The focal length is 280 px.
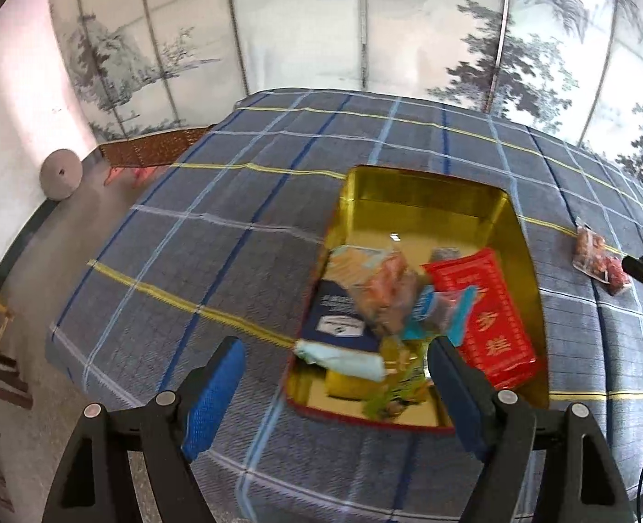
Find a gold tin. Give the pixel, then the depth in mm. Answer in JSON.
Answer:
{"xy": [430, 191], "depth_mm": 280}

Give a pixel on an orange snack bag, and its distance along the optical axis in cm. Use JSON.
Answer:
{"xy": [379, 287], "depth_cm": 18.1}

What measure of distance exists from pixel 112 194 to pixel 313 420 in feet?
7.181

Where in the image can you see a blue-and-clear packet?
(439, 311)

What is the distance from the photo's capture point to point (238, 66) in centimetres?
95.0

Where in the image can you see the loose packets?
[595,257]

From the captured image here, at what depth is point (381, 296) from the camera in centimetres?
17.6

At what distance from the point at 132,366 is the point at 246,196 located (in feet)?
0.775

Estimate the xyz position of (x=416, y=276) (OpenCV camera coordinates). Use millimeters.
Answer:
(70, 11, 202)

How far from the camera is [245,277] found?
263 mm

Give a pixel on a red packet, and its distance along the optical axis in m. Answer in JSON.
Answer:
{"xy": [485, 306], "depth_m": 0.167}

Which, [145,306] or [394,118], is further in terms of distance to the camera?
[394,118]

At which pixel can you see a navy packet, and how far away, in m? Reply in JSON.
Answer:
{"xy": [338, 316], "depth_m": 0.192}

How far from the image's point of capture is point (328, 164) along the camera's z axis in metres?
0.371

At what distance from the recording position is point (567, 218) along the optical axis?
283 millimetres

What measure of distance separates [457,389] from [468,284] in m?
0.120

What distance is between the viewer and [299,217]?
1.008 feet

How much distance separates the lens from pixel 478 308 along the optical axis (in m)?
0.168

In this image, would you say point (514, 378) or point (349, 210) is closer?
point (514, 378)

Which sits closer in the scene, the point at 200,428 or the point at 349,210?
the point at 200,428

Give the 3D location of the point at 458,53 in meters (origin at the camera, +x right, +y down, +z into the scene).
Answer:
(0.466, -0.731, 0.700)

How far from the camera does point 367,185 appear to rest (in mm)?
295

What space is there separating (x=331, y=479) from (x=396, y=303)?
130 mm
